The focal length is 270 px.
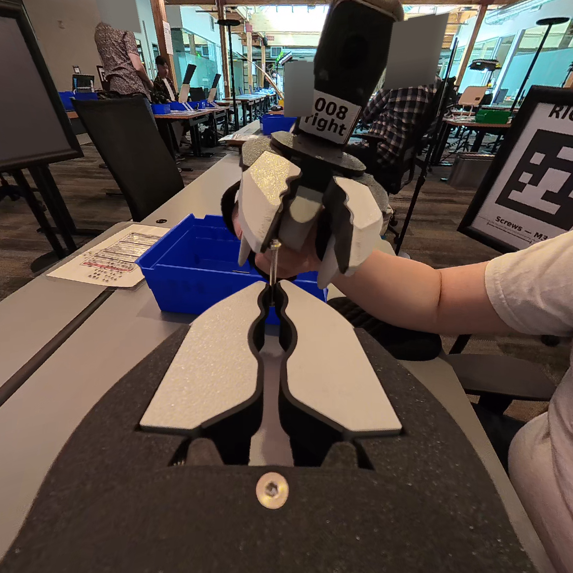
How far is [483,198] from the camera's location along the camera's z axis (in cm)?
69.4

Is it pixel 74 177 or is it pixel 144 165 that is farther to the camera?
pixel 74 177

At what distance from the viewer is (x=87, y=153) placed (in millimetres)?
4771

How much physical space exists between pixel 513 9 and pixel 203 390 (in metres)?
8.304

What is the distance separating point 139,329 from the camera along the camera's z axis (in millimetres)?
425

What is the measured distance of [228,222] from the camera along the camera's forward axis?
239mm

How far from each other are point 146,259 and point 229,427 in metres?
0.419

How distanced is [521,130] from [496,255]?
6.695ft

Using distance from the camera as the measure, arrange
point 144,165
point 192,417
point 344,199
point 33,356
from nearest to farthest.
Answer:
point 192,417, point 344,199, point 33,356, point 144,165

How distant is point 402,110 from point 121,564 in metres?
2.292

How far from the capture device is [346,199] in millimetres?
154

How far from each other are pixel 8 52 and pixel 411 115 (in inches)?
77.80

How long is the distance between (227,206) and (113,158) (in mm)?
1091

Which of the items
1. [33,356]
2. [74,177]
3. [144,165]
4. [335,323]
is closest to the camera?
[335,323]

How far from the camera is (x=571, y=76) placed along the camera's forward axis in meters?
4.162

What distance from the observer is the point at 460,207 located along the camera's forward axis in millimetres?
3172

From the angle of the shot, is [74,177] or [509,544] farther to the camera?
[74,177]

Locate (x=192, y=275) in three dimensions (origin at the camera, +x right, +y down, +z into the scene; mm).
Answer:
(-142, -15, 398)

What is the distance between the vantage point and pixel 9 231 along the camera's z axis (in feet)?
7.475

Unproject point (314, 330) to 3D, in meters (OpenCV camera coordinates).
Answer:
(0.009, 0.016, 0.094)

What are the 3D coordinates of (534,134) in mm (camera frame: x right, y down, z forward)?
(495, -304, 588)

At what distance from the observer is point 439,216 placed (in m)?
2.952

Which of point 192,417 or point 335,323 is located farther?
point 335,323
